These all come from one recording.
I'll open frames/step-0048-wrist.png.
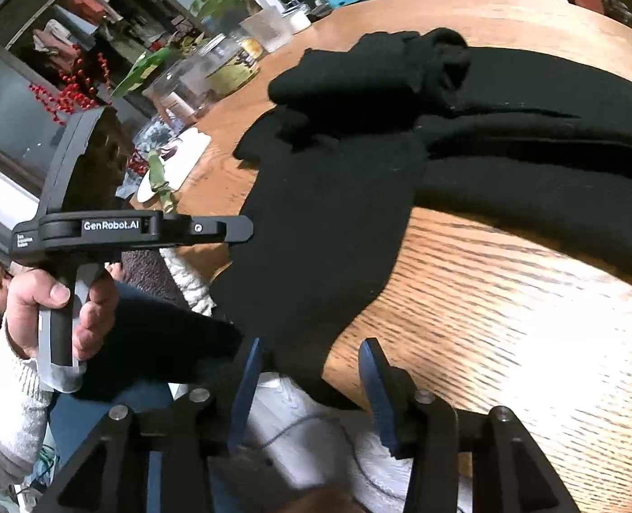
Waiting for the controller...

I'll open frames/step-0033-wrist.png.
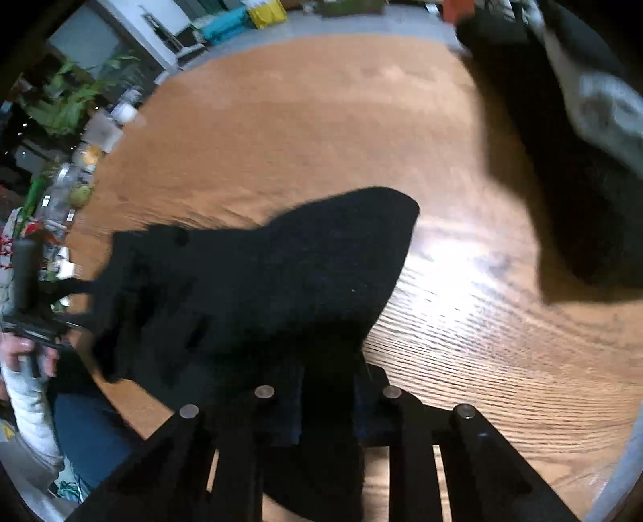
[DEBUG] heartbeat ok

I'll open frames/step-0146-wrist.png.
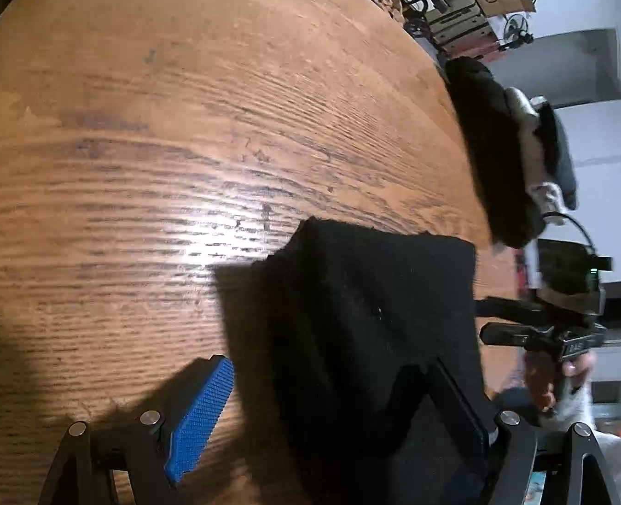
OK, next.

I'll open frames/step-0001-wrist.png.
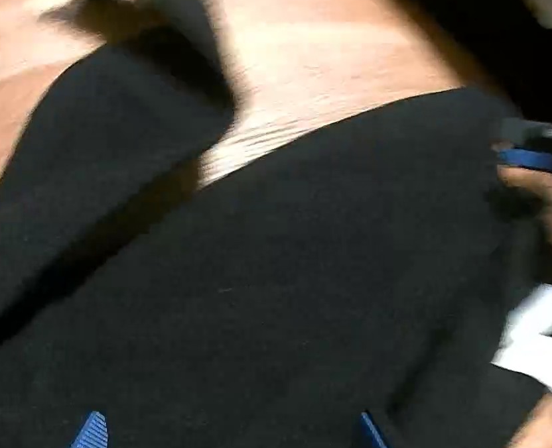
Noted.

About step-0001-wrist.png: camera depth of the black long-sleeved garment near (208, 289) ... 7.0 in.
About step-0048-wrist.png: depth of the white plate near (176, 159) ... 15.3 in.
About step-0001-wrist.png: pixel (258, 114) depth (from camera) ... 9.9 in.
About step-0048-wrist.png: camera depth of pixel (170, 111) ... 16.8 in.
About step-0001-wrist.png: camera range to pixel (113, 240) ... 7.0 in.
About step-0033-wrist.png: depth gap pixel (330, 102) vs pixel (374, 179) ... 1.4 in.
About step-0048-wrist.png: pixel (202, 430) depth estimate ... 2.5 in.
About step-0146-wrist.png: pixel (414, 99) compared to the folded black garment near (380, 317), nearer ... The folded black garment near (380, 317).
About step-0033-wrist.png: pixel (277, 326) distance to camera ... 7.4 in.
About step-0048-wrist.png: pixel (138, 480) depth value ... 1.8 in.
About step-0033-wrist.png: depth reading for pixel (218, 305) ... 8.0 in.
